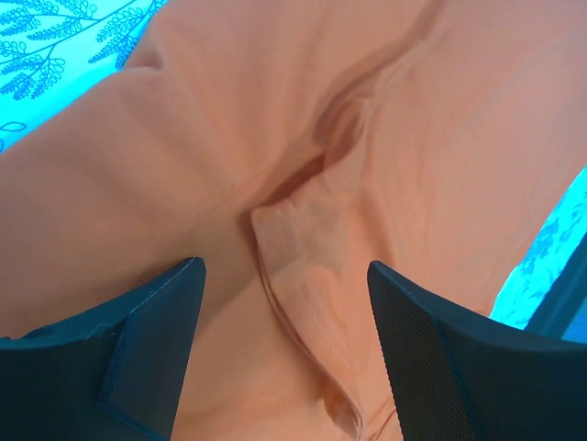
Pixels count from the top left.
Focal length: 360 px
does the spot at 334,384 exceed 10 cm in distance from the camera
Yes
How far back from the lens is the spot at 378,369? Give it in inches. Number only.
10.2
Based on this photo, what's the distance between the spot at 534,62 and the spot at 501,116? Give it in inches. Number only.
2.1
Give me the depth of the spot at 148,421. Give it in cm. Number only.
9.3
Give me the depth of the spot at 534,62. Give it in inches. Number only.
10.9
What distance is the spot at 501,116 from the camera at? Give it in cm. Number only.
26.9
